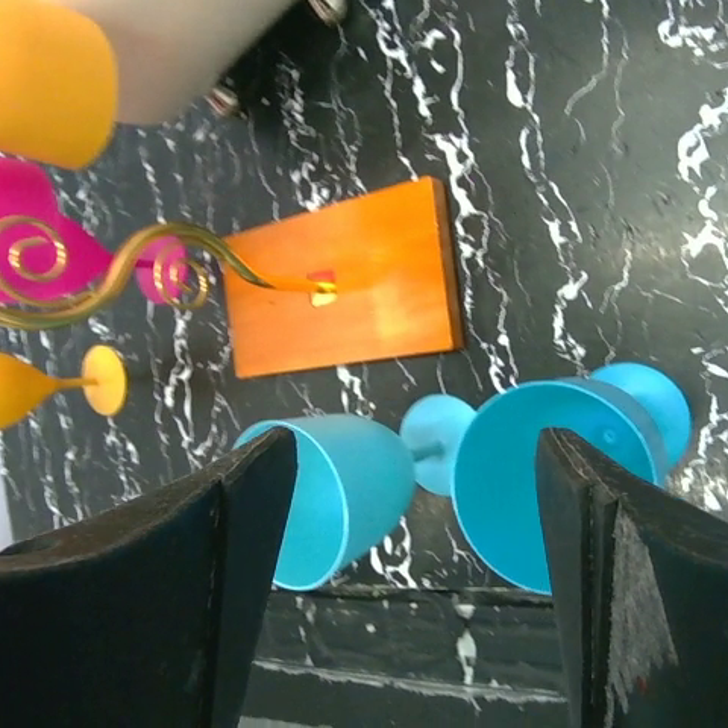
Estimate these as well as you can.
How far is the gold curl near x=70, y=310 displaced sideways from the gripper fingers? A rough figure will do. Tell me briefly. 7 inches left to line up with the gold curl near x=70, y=310.
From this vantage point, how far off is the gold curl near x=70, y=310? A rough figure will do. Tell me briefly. I'd say 11 inches.
